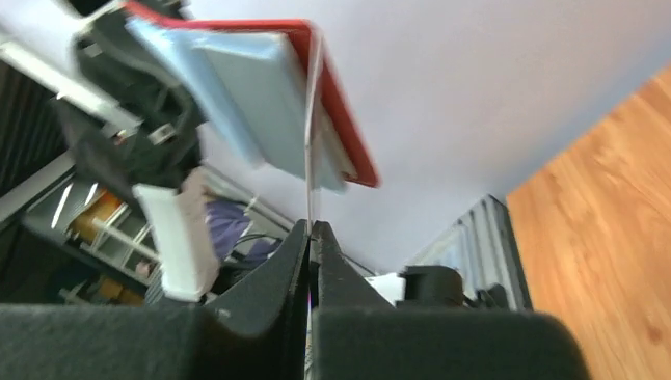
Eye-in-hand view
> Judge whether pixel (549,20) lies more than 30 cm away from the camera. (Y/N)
Y
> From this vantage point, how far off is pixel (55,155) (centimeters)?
about 433.1 cm
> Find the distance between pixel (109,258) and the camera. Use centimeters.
about 411.8 cm
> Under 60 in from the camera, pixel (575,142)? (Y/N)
Y
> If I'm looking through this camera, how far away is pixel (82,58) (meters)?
about 0.389 m
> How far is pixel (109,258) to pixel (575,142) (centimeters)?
about 428.8 cm
